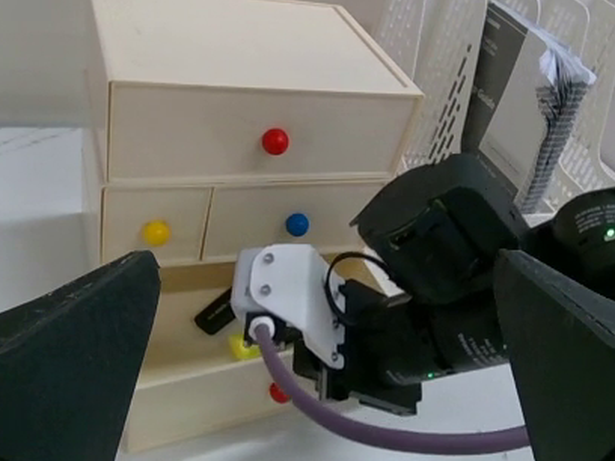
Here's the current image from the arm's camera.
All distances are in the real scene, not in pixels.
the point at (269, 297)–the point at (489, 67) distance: 452 millimeters
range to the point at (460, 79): 693 millimeters
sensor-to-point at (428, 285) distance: 310 millimeters
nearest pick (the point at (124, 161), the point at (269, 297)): the point at (269, 297)
